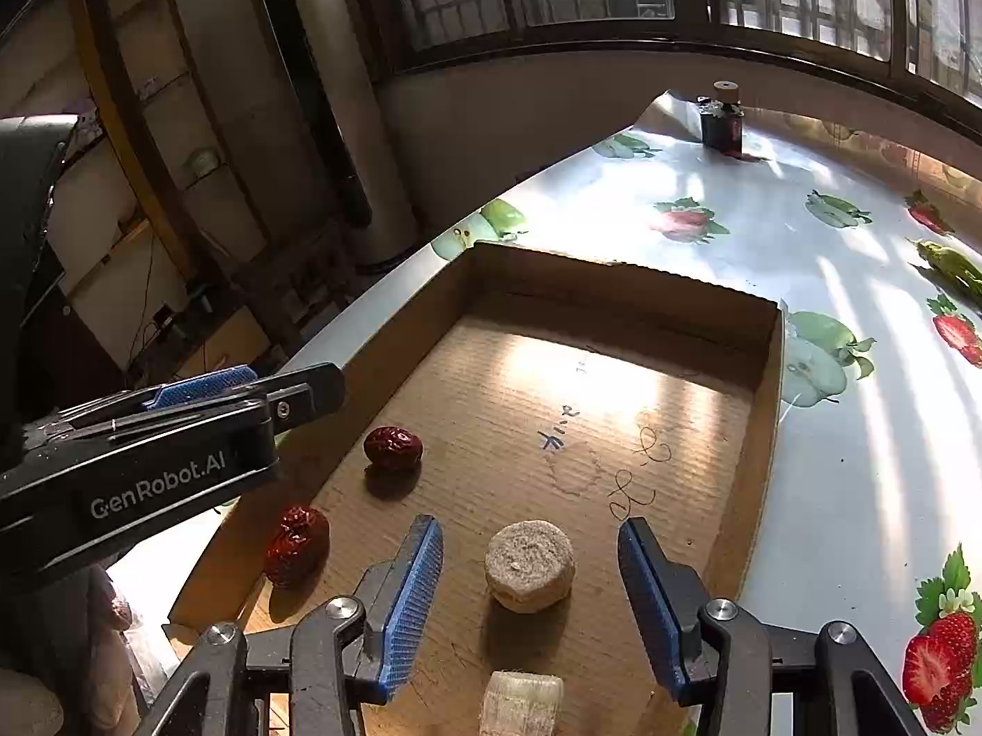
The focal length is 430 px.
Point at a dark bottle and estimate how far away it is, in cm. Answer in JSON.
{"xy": [721, 117], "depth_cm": 39.5}
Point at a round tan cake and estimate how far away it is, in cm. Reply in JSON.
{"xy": [528, 563], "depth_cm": 13.9}
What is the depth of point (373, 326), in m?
0.265
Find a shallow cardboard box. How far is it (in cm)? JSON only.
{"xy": [582, 396], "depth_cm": 21.7}
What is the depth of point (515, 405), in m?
0.220
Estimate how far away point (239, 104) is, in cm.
103.8
